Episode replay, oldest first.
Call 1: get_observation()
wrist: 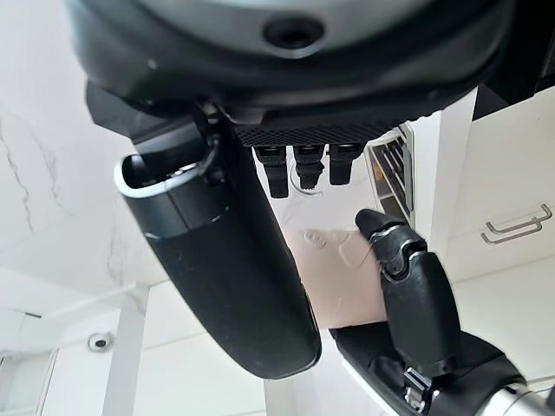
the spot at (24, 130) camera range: 74 centimetres
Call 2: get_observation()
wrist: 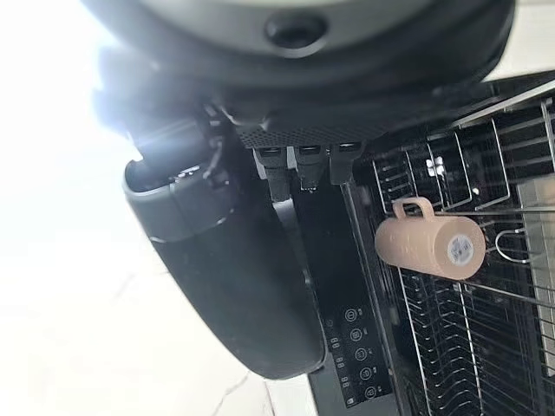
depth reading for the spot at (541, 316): 39 centimetres
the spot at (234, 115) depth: 6 centimetres
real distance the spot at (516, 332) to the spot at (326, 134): 55 centimetres
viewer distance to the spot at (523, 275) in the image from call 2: 40 centimetres
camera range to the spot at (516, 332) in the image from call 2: 41 centimetres
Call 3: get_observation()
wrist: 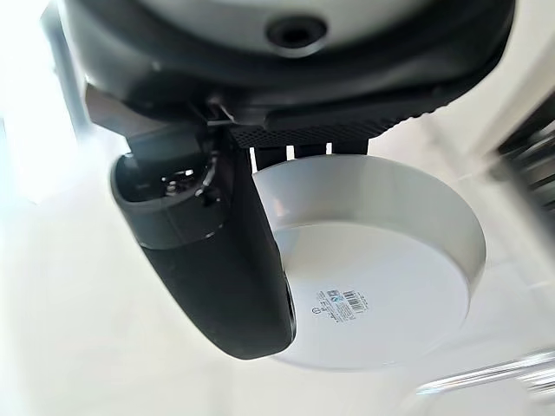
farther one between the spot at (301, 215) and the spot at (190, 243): the spot at (301, 215)
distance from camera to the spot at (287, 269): 14 centimetres
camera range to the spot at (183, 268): 7 centimetres
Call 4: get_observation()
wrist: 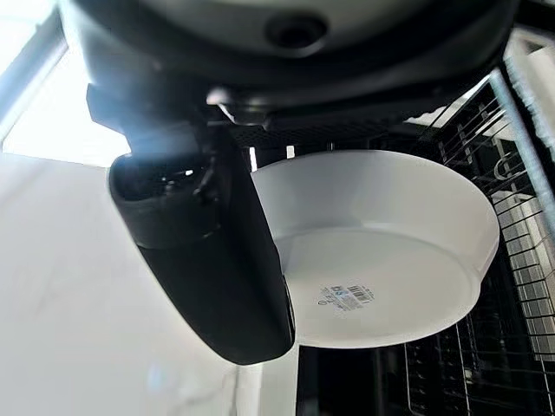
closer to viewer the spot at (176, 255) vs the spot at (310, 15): the spot at (310, 15)
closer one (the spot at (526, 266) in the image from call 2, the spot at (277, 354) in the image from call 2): the spot at (277, 354) in the image from call 2
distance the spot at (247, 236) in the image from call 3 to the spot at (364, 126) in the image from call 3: 5 centimetres
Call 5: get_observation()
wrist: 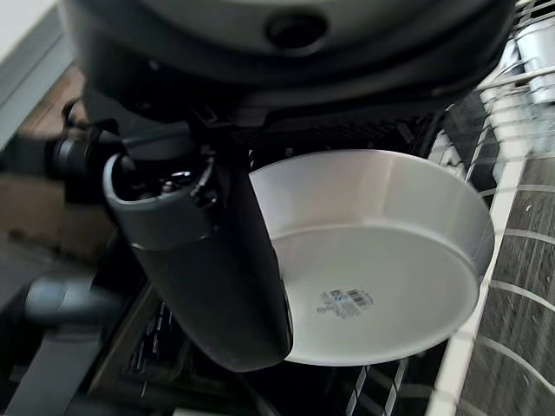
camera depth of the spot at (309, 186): 11 centimetres
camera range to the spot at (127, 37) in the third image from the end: 4 centimetres
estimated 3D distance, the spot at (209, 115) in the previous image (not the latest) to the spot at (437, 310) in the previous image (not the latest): 16 centimetres
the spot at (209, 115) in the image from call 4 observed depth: 6 centimetres
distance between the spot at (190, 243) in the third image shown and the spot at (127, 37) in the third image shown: 4 centimetres
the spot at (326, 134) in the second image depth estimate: 7 centimetres
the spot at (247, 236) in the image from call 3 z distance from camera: 7 centimetres
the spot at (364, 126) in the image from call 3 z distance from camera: 7 centimetres
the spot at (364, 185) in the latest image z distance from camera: 11 centimetres
